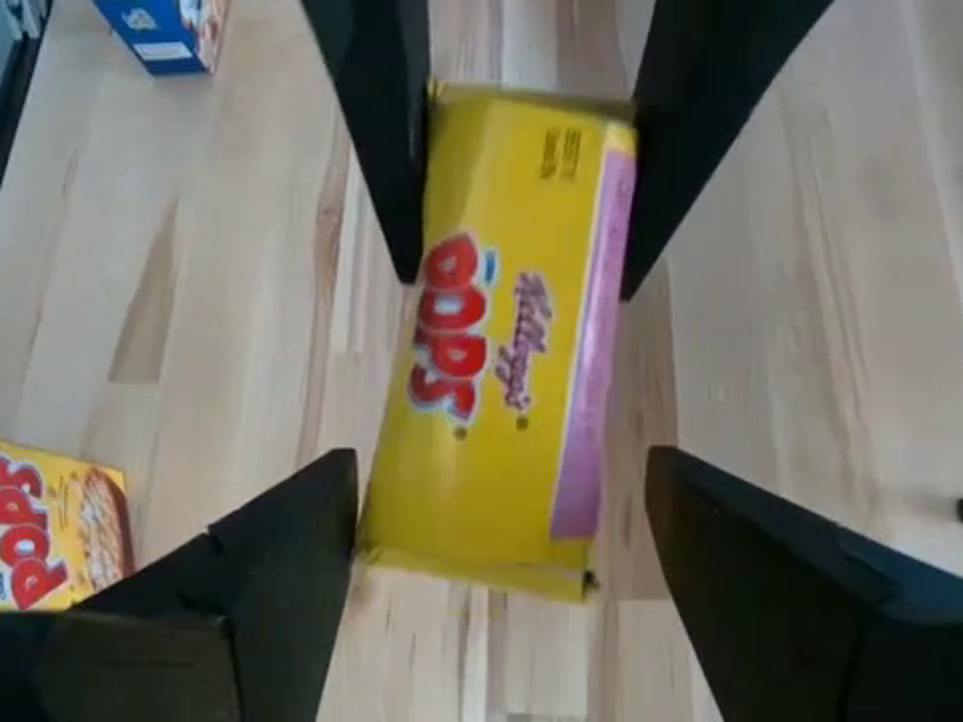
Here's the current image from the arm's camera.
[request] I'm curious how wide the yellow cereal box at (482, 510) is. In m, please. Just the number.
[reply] 0.028
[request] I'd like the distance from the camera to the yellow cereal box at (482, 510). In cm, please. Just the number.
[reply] 9.0
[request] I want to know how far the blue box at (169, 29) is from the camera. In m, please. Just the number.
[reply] 0.382
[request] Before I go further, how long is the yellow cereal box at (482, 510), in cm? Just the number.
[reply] 6.8
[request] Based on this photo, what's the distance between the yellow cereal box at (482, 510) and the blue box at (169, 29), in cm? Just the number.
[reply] 40.1
